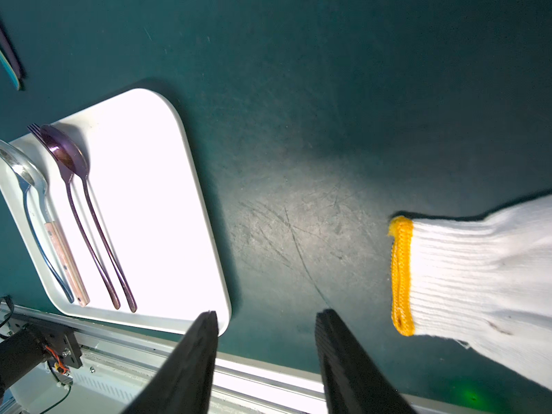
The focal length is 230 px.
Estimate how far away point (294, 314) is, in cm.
20.1
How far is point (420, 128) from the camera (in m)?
0.135
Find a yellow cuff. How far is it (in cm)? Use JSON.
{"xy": [401, 227], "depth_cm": 14.6}
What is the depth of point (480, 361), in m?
0.156
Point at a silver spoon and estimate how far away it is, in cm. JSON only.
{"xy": [17, 160], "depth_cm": 26.3}
